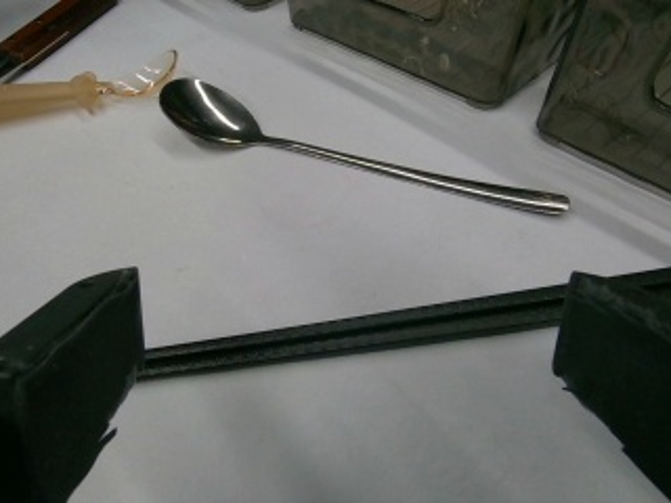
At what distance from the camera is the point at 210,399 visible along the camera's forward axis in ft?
0.444

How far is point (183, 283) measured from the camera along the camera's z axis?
16.2 centimetres

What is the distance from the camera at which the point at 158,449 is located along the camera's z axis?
0.126 meters

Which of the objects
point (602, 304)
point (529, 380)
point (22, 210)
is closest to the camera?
point (602, 304)

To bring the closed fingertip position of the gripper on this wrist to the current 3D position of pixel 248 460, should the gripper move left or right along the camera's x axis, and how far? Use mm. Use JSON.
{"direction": "left", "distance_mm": 24}

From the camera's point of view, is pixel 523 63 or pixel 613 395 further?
pixel 523 63

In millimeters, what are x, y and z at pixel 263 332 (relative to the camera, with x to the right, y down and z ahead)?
(-24, 26, 147)

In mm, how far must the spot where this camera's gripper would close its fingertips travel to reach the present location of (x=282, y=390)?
44

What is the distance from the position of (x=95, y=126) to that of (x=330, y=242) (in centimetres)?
14.7

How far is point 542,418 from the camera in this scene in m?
0.130

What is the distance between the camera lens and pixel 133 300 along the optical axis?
0.267ft

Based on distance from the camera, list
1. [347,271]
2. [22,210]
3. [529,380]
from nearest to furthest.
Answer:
[529,380], [347,271], [22,210]

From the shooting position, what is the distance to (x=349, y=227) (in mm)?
176

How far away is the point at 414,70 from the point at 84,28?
23.1 cm

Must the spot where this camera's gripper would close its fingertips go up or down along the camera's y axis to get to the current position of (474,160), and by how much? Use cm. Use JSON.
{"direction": "up", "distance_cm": 4.7}

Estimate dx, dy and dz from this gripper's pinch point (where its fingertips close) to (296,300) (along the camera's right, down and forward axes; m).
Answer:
(-0.014, 0.008, 0.044)

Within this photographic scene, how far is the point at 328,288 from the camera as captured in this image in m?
0.159

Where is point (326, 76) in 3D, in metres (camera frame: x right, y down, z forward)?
(-0.006, -0.094, 0.244)

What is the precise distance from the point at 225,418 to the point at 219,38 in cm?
23.8

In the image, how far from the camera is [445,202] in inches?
7.19

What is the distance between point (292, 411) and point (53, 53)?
0.938ft

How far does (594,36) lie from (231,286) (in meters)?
0.157

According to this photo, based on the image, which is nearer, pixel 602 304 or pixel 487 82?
pixel 602 304

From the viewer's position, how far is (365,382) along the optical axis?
0.137 meters

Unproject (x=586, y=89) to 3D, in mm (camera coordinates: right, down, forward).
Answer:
(95, -62, 181)

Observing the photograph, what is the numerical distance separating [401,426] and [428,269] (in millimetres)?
56

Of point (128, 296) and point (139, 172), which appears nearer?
point (128, 296)
